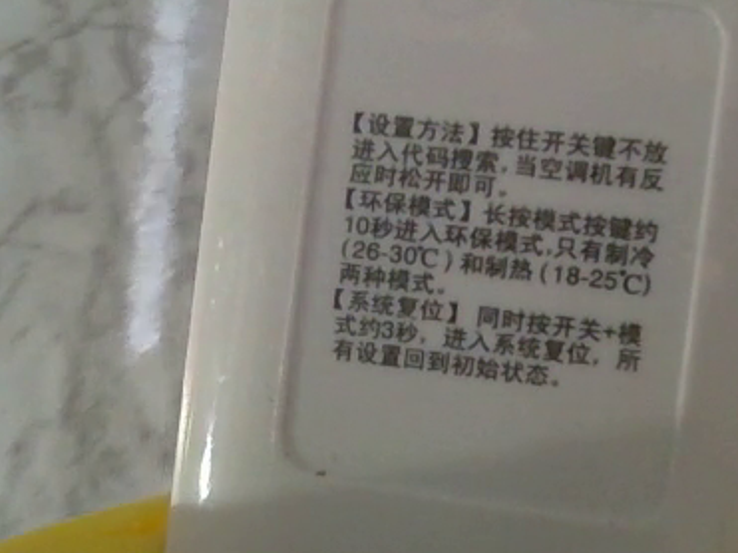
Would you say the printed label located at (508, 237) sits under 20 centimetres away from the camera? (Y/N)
Y
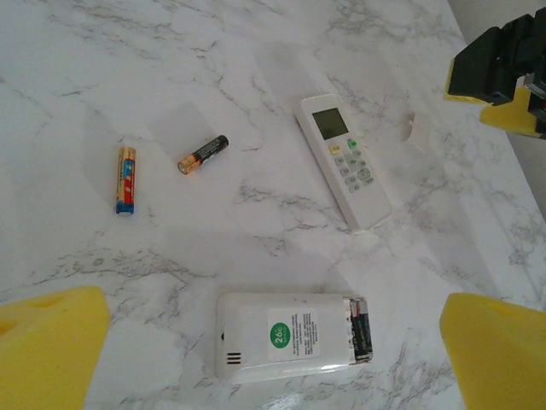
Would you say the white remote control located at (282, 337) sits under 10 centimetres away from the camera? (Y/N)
N
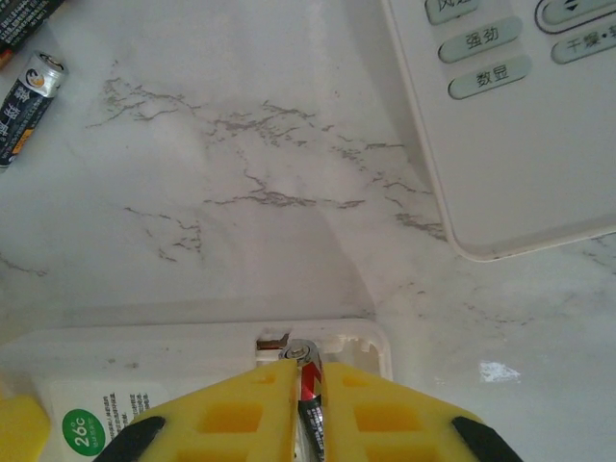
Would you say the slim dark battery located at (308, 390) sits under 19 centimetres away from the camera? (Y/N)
Y
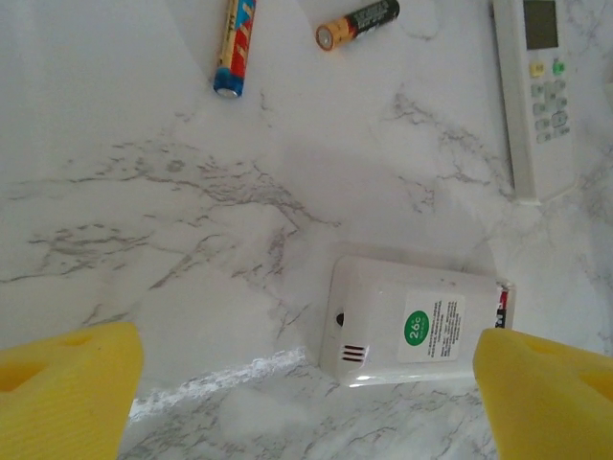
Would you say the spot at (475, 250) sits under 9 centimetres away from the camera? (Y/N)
N
